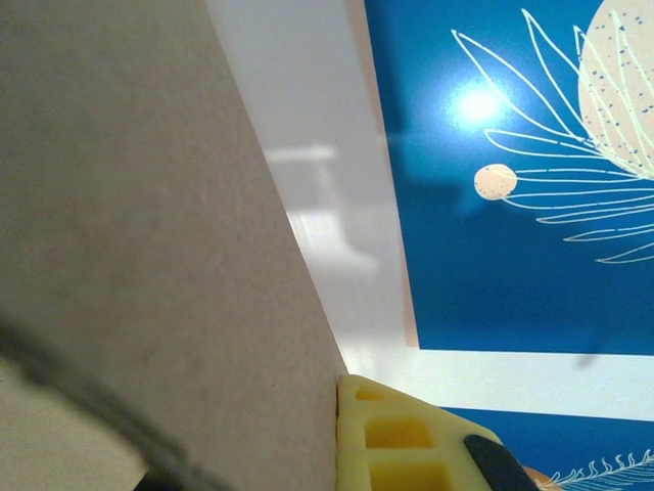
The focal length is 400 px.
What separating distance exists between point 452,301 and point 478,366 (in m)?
0.12

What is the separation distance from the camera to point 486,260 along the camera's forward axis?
1.320 feet

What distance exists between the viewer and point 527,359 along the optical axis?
47.3 centimetres

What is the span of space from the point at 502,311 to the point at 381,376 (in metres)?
0.20

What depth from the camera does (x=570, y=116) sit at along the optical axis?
1.002 ft

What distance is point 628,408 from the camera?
0.48 meters

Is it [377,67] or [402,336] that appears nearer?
[377,67]

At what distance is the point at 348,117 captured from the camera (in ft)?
1.13

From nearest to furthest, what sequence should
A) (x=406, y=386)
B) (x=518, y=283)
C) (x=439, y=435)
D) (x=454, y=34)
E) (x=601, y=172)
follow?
(x=439, y=435) → (x=454, y=34) → (x=601, y=172) → (x=518, y=283) → (x=406, y=386)

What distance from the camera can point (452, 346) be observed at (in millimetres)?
487

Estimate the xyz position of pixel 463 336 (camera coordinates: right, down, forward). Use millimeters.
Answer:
(160, 107, 473)

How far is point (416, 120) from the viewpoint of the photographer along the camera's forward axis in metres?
0.33

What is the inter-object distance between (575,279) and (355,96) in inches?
10.94

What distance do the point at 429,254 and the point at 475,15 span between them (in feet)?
0.71

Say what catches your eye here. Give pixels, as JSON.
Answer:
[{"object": "cardboard", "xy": [133, 225]}]

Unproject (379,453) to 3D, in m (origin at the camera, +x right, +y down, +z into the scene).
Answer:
(0.008, 0.032, 0.061)

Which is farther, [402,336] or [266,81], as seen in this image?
[402,336]

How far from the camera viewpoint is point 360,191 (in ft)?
1.27
